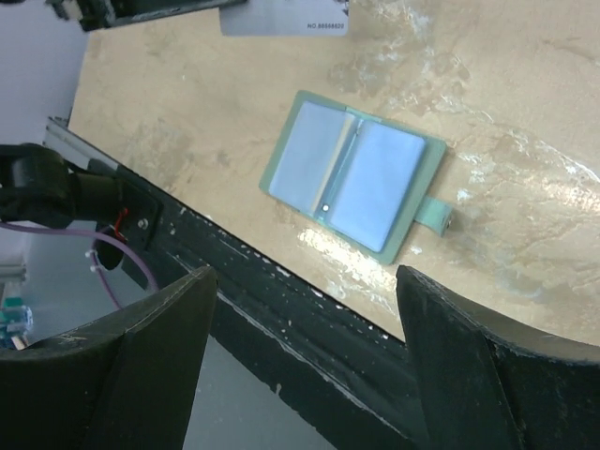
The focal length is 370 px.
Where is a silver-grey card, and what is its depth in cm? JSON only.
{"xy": [257, 18], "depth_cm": 23.4}
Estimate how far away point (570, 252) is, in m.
0.23
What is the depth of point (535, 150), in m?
0.24
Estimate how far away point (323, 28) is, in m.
0.24
